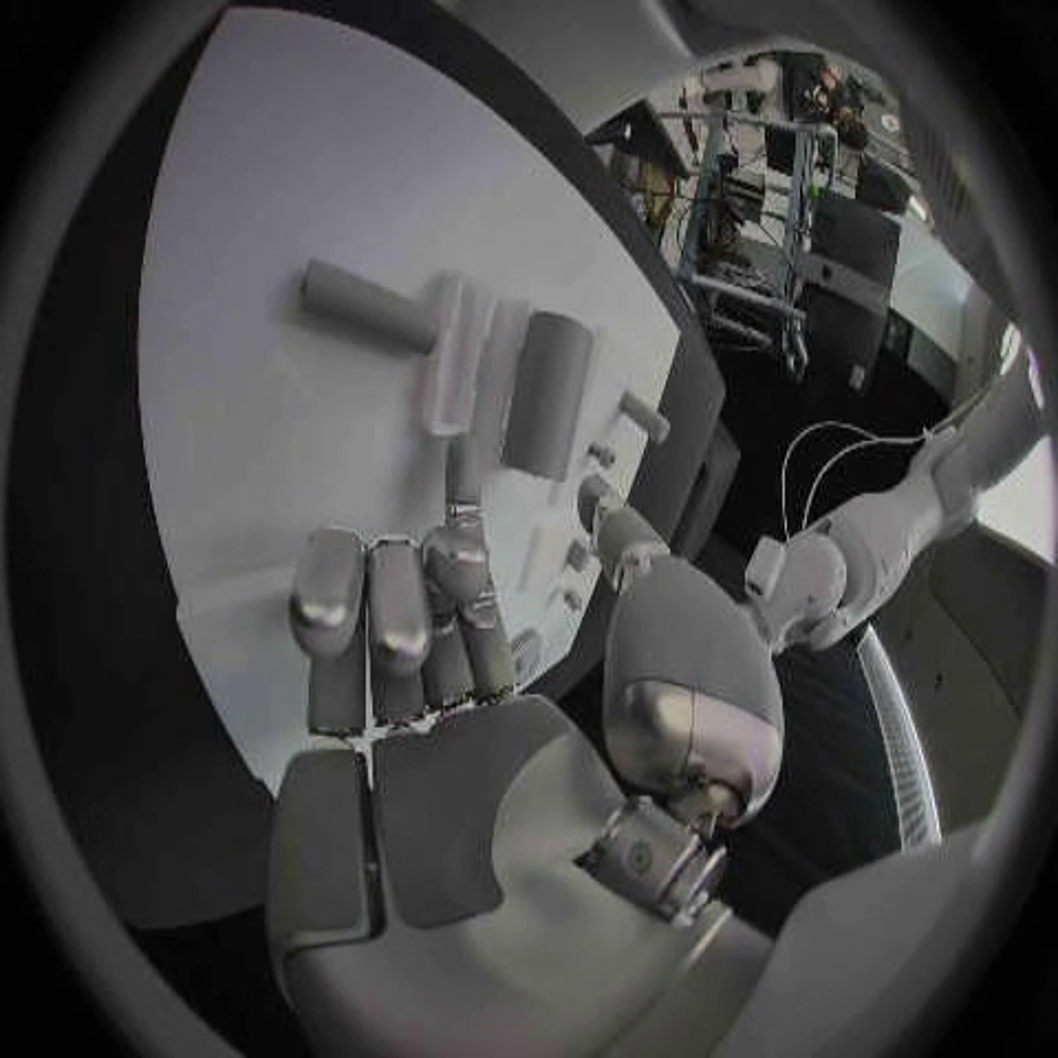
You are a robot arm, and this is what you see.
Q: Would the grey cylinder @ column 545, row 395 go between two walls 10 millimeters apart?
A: Nope.
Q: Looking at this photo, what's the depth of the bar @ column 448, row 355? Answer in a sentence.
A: The camera is 113 millimeters from the bar @ column 448, row 355.
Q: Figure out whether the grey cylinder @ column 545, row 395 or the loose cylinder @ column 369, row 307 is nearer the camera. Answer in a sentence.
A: That would be the loose cylinder.
